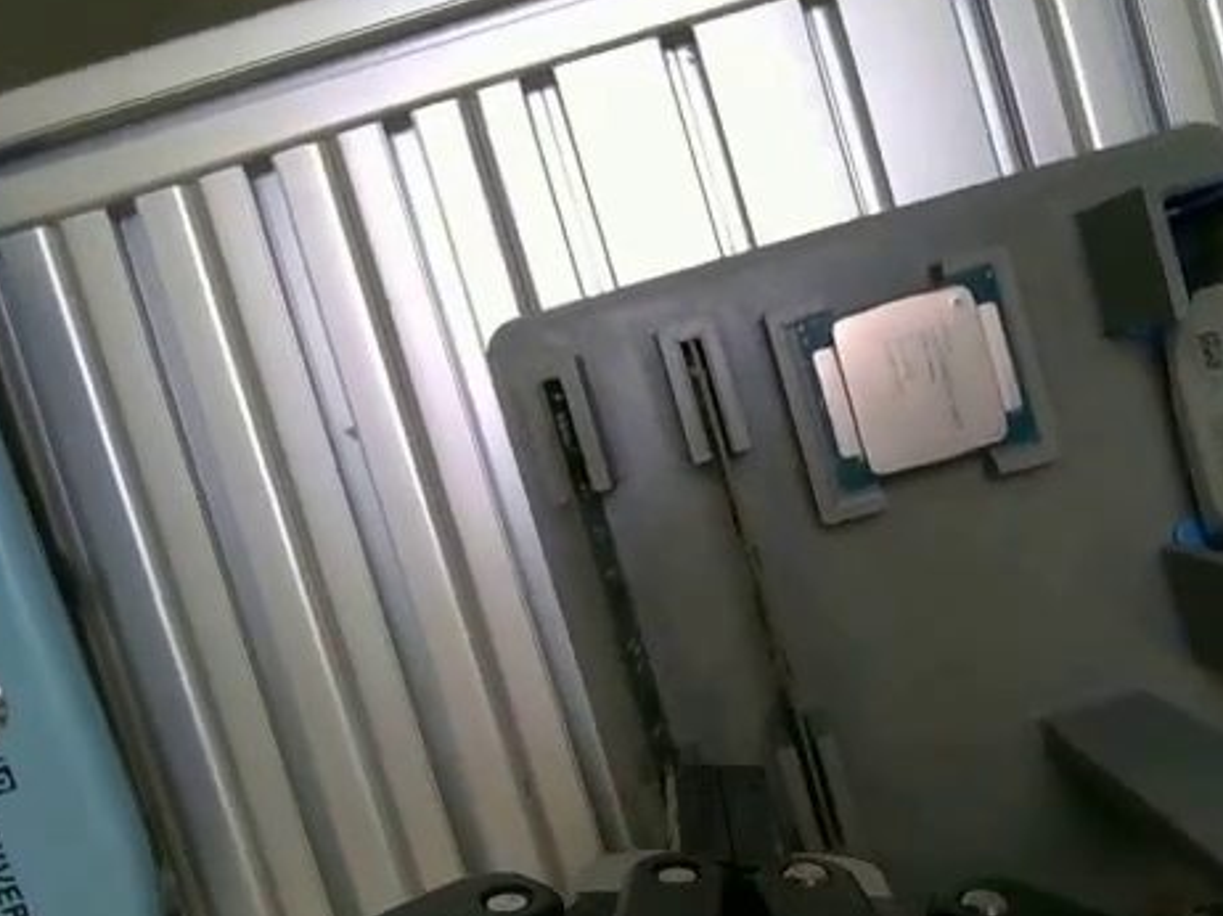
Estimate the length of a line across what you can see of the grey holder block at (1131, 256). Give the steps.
True size ≈ 3.3 cm
Endpoints: (1116, 197), (1150, 330)
Size in pixels = √((1150 - 1116)² + (330 - 197)²) = 137 px
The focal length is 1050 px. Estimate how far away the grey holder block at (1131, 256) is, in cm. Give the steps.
Distance from the camera = focal length · true size / size in pixels = 1050 · 3.3 / 137 = 25.3 cm
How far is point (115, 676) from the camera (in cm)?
29.0
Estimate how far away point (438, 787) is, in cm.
29.3
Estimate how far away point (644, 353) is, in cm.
27.9
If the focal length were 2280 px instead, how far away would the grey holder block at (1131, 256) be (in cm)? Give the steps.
Distance from the camera = focal length · true size / size in pixels = 2280 · 3.3 / 137 = 54.9 cm
